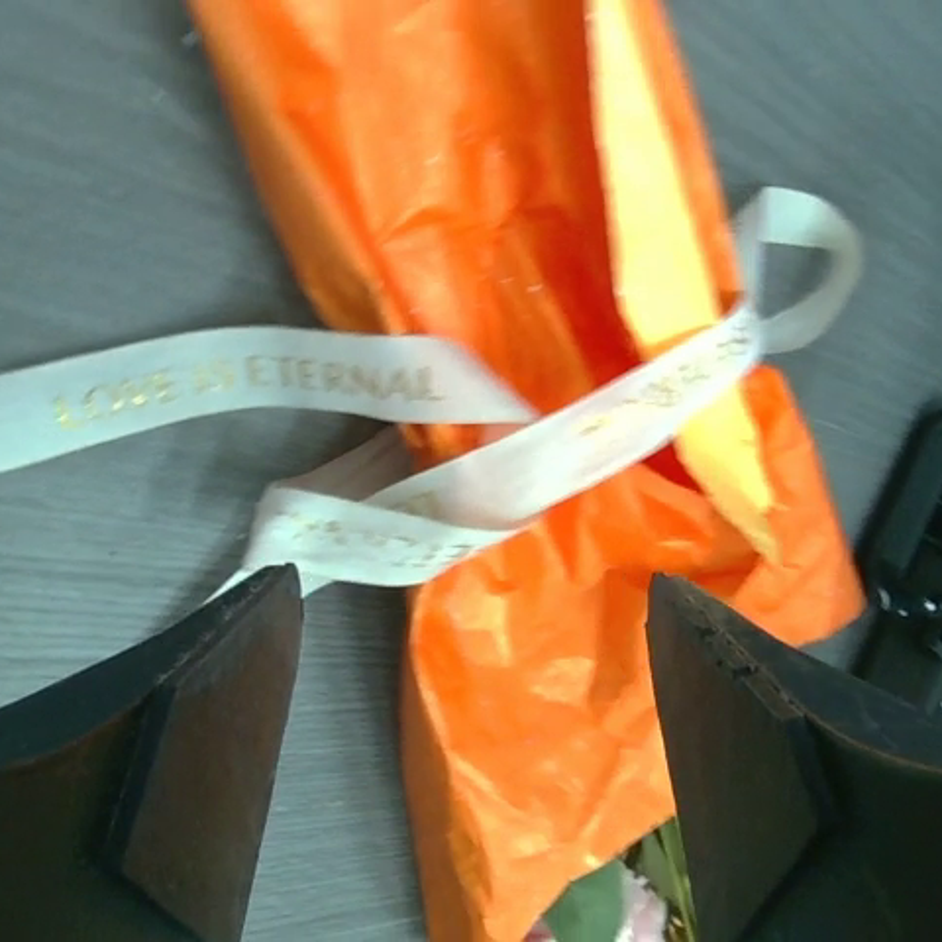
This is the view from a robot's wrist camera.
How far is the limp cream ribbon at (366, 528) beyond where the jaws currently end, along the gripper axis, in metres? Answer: 0.062 m
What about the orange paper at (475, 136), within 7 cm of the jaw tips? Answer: No
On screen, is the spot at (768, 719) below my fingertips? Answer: Yes
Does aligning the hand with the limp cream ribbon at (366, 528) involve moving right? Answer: No
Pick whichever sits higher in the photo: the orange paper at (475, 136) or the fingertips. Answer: The orange paper at (475, 136)
